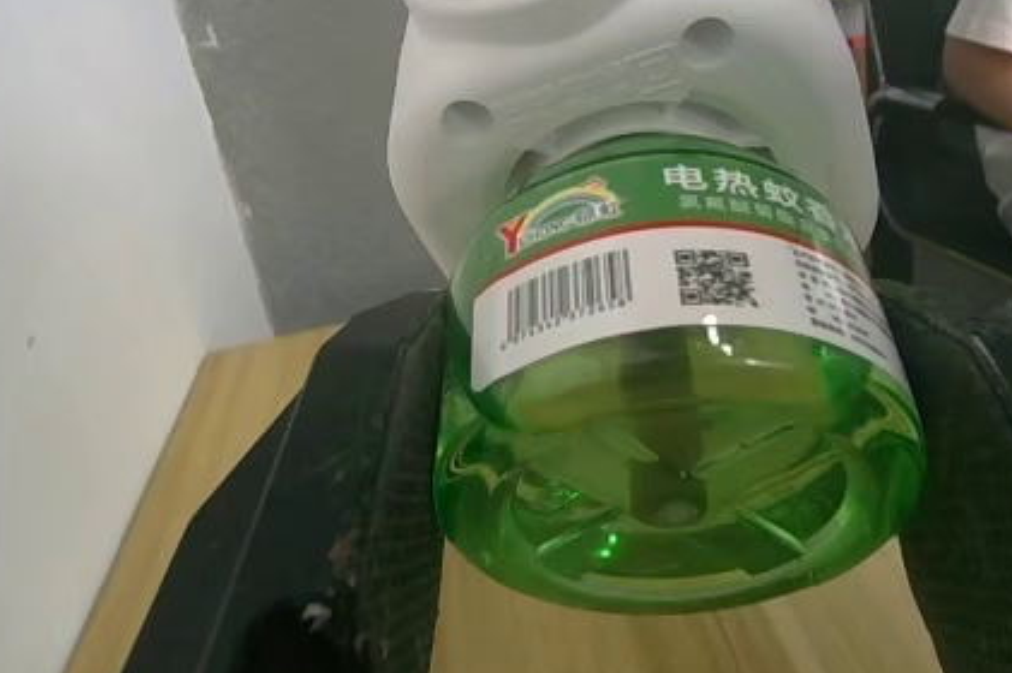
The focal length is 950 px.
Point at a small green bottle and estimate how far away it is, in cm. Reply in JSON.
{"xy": [606, 414], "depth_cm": 6.8}
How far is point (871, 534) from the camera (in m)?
0.08
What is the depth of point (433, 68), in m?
0.09
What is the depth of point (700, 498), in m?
0.08
